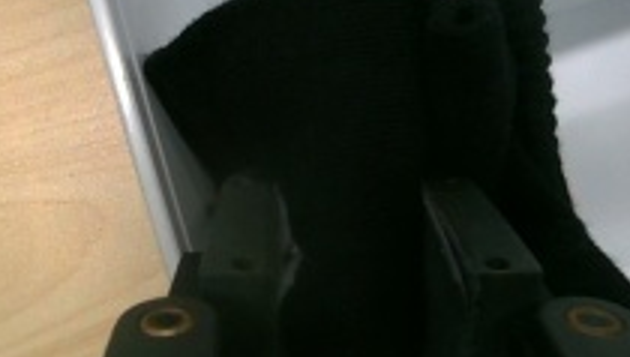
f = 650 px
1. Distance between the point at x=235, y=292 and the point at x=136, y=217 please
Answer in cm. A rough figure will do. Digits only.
10
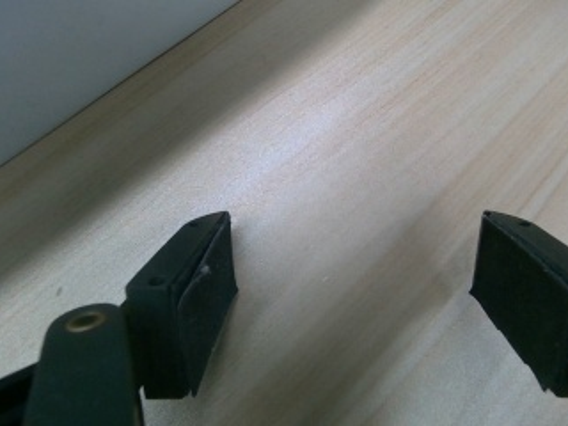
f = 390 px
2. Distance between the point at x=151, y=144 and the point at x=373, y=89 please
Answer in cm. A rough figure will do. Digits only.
7
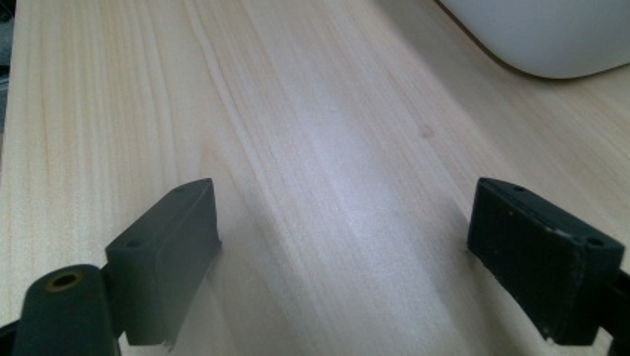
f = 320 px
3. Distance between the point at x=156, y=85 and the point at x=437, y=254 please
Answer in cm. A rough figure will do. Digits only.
13
